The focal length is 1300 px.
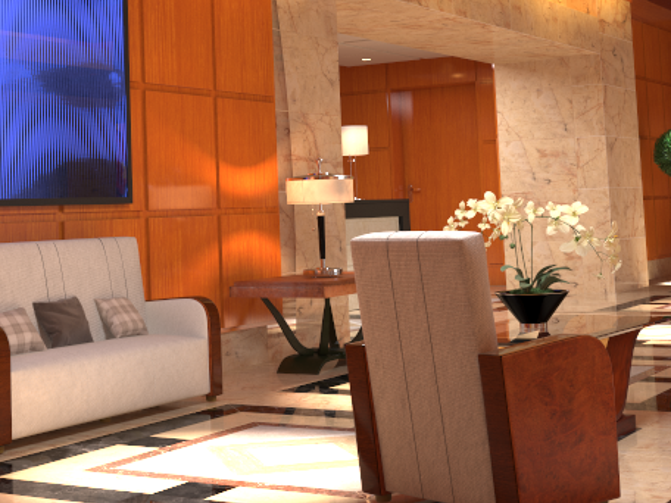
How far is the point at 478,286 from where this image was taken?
4.32 metres

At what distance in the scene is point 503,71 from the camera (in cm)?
1569

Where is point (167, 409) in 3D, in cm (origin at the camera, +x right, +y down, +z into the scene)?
(-92, 85, 723)

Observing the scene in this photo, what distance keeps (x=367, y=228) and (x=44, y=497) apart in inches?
366

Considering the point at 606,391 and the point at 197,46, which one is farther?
the point at 197,46

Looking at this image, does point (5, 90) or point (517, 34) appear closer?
point (5, 90)

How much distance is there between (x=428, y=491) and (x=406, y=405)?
11.7 inches

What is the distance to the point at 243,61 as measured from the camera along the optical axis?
9.08 m

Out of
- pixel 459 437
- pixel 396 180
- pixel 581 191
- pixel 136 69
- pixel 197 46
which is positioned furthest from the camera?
pixel 396 180

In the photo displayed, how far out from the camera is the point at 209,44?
28.6 feet

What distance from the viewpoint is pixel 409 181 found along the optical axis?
59.8ft

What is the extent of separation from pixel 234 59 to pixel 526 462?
524cm

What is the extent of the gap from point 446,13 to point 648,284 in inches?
243

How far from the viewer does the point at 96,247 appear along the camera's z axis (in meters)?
7.26

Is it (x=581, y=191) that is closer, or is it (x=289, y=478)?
(x=289, y=478)

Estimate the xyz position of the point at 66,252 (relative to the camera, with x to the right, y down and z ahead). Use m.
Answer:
(-1.45, 0.01, 7.04)

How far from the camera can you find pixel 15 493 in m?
5.15

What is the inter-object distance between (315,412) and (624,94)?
9.96 m

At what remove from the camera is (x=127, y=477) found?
5414 millimetres

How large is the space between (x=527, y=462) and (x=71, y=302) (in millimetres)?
3291

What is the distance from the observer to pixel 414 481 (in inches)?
184

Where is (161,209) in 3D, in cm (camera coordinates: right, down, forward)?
(-110, -26, 822)

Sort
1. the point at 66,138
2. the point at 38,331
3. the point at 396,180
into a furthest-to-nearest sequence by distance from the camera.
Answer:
1. the point at 396,180
2. the point at 66,138
3. the point at 38,331
